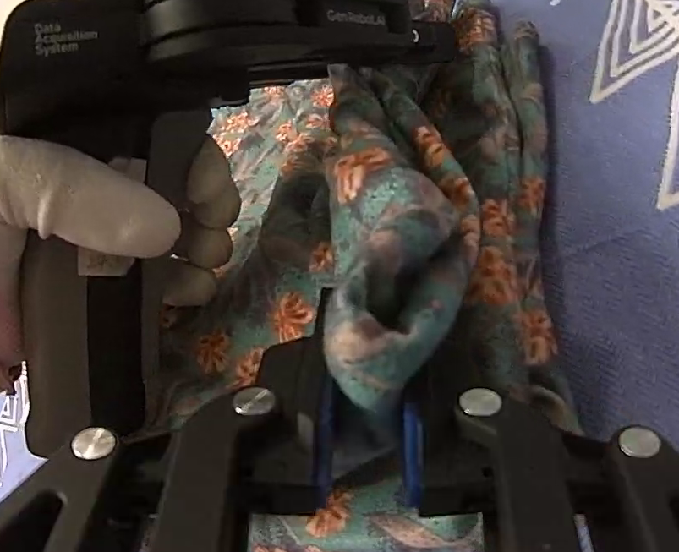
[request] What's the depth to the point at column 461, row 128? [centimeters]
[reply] about 18 cm
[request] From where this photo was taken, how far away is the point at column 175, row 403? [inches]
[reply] about 6 in
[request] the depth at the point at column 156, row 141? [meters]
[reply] about 0.14 m
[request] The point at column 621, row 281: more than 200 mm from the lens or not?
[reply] no
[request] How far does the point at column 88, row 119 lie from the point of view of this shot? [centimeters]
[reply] about 11 cm
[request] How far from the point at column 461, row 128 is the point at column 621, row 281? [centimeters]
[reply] about 8 cm
